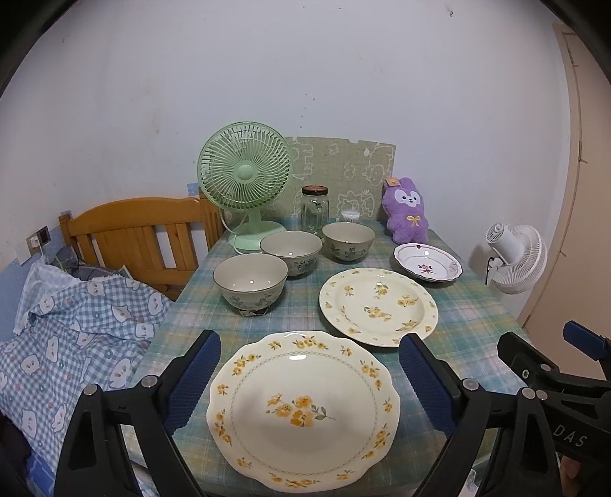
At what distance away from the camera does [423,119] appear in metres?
0.634

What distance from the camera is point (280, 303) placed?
0.424 m

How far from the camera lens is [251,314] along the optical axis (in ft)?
1.285

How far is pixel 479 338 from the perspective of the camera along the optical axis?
318mm

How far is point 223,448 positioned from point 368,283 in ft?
1.232

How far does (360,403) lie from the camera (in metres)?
0.232

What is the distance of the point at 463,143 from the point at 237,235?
839 millimetres

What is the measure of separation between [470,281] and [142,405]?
0.636 m

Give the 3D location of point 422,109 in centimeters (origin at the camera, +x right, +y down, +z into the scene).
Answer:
(38.1, -47.2, 61.8)

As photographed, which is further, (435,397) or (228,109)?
(228,109)

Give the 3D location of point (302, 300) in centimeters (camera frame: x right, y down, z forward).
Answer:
(-0.6, 9.6, 43.2)

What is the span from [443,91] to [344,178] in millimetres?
502

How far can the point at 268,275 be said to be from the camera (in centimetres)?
42.5

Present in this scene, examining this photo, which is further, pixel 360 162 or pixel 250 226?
pixel 360 162

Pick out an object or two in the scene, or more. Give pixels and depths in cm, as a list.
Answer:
- green fan (245, 179): 48.7 cm
- small white container (350, 216): 65.0 cm
- purple plush rabbit (407, 211): 64.8 cm
- red motif (426, 268): 52.5 cm
- wooden bedhead (137, 236): 77.7 cm
- round yellow-flowered plate (378, 306): 40.7 cm

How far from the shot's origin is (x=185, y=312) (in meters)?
0.387

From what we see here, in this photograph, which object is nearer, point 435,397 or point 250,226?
point 435,397

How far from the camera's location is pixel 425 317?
0.340 metres
